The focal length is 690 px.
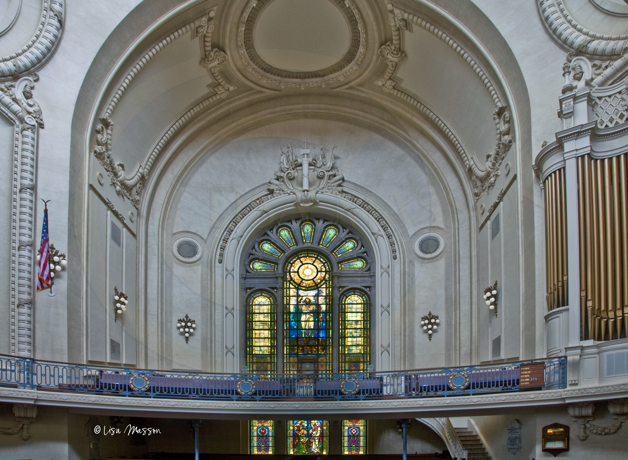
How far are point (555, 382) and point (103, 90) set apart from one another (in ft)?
43.0

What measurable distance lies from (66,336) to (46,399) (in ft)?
5.10

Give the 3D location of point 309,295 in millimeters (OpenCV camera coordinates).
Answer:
(-156, 2253, 23875)

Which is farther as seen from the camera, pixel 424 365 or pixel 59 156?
pixel 424 365

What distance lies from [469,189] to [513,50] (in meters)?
5.82

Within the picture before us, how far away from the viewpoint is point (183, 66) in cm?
2105

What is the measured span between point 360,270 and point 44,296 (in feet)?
36.9

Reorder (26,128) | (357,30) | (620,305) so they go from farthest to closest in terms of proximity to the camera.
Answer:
(357,30) > (26,128) > (620,305)

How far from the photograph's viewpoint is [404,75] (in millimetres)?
21984

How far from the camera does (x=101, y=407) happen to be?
16000mm

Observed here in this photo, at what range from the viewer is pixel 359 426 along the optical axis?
22.2 m

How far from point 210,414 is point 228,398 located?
2.18 ft

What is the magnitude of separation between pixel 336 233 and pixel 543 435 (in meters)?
11.2

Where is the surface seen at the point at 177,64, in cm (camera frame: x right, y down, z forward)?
(-408, -497, 2080)

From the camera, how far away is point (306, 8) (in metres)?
20.8

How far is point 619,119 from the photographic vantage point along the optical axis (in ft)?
49.5

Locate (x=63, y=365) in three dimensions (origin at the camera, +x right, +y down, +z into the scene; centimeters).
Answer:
(-568, 308, 1573)

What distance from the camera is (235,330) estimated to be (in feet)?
74.8

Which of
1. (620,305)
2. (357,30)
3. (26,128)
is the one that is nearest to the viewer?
(620,305)

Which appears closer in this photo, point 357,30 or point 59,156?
point 59,156

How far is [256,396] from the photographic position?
17781mm

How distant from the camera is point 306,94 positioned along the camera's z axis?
24188mm

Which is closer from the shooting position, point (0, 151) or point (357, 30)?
point (0, 151)
